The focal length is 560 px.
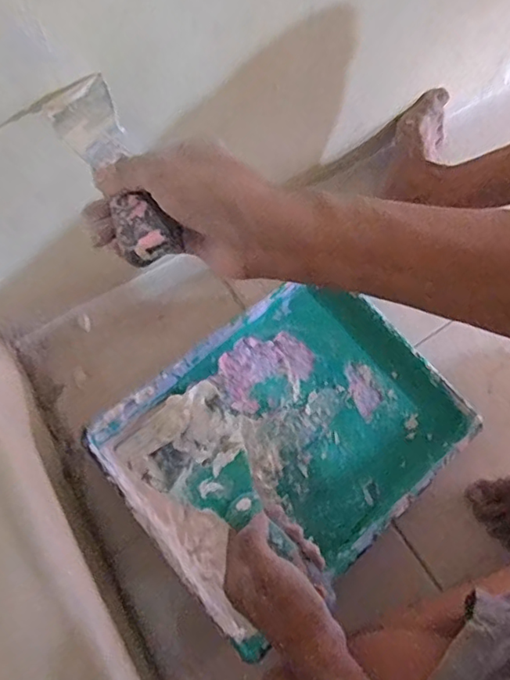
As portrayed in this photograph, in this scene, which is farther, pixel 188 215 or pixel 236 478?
pixel 236 478

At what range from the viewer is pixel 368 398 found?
65.4cm

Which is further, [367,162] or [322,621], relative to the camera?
[367,162]

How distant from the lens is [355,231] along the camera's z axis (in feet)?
0.906

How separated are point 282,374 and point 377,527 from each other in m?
0.198

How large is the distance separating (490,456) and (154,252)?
1.701ft

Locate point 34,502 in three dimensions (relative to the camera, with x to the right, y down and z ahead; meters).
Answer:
(-0.188, 0.138, 0.493)

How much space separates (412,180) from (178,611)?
1.921 feet

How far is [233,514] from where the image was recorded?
1.450 ft

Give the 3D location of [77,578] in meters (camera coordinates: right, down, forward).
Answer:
(-0.152, 0.204, 0.498)

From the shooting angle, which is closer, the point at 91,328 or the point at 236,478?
the point at 236,478

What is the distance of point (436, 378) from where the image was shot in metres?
0.632

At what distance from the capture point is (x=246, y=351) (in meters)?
0.667

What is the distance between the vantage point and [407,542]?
24.72 inches

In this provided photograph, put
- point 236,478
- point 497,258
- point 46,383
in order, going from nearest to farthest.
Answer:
point 497,258, point 236,478, point 46,383

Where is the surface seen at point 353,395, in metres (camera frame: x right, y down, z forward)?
(0.117, 0.066, 0.655)

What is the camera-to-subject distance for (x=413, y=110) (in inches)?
27.37

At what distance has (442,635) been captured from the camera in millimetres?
427

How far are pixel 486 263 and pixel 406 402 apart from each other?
1.307 ft

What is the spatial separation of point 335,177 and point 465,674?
581 millimetres

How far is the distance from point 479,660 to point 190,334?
452mm

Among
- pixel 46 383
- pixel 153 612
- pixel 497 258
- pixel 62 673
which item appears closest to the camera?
pixel 497 258

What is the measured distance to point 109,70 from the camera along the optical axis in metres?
0.424
